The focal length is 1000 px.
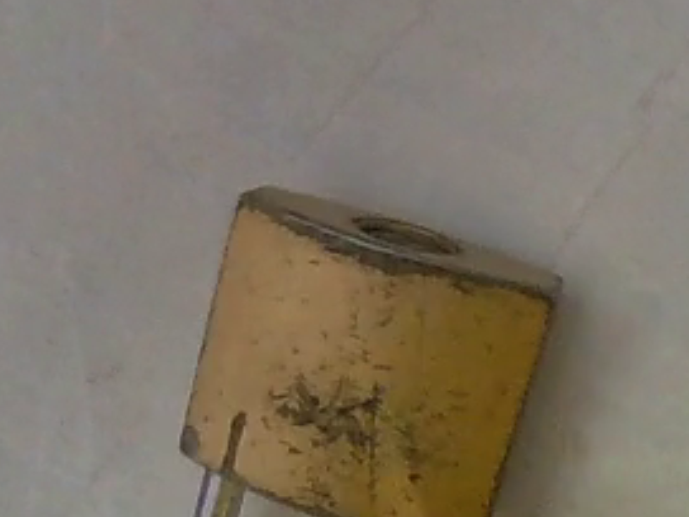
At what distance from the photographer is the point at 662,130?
0.09 metres

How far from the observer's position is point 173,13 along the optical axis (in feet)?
0.36

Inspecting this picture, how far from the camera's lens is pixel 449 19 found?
0.10 meters

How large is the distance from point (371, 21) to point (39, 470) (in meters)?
0.07

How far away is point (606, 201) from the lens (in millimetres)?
91

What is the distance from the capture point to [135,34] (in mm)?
111

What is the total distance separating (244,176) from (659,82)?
4.4cm

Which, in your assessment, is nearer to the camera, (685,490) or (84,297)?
(685,490)

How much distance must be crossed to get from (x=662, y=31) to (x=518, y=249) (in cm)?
2.4

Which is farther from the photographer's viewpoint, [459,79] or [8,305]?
[8,305]

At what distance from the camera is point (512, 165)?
0.311 feet

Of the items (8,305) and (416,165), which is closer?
(416,165)

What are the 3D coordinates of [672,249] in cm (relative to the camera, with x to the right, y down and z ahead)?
(3.0, -0.1, 8.9)

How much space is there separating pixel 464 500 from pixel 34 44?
7.1 centimetres

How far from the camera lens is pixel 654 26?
8.8cm

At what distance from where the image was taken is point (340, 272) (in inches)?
3.49

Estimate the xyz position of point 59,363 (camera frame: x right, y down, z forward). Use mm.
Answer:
(-32, 12, 118)

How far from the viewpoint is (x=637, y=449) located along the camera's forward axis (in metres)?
0.09

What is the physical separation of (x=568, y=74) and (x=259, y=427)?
0.04 metres

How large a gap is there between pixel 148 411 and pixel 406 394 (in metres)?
0.04

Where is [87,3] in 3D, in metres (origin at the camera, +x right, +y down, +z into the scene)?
(-0.029, -0.029, 0.114)
